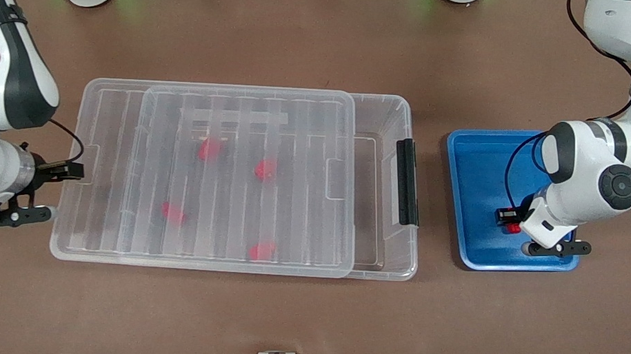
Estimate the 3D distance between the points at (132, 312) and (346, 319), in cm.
47.3
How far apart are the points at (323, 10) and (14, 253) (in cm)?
100.1
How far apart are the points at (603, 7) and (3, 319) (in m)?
1.28
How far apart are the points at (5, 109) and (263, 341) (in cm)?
69.0
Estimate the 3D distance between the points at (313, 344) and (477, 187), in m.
0.53
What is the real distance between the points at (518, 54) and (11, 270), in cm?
138.6
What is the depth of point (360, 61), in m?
1.23
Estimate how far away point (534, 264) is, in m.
1.01
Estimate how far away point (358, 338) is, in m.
0.98
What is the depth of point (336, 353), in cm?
97.2
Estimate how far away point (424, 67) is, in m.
1.22
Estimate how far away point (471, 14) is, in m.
1.27
